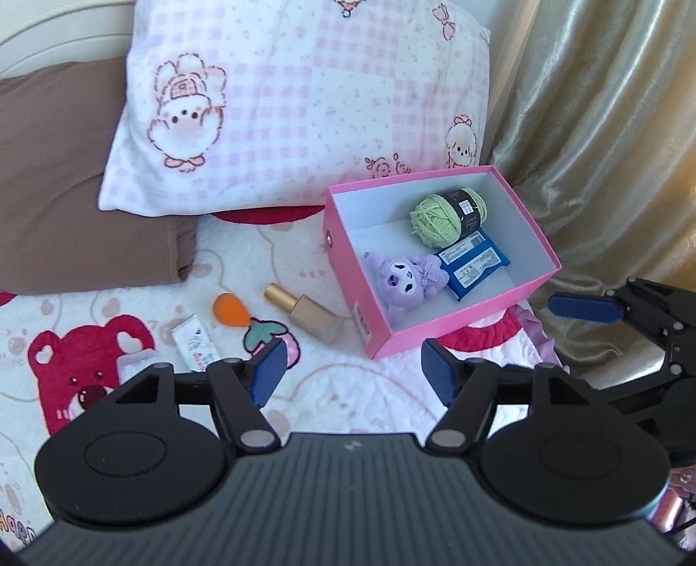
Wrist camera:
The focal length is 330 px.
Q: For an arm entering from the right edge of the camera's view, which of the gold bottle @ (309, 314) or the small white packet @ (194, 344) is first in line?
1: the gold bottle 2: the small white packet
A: 1
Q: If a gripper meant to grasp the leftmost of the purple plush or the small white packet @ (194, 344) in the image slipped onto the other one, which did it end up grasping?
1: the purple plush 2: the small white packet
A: 1
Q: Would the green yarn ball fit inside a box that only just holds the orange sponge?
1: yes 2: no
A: 2
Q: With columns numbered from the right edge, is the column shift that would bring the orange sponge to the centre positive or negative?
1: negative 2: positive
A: 1
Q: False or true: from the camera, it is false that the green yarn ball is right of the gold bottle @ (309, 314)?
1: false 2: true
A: 1
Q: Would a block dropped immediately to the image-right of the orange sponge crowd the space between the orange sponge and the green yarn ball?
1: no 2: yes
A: 2
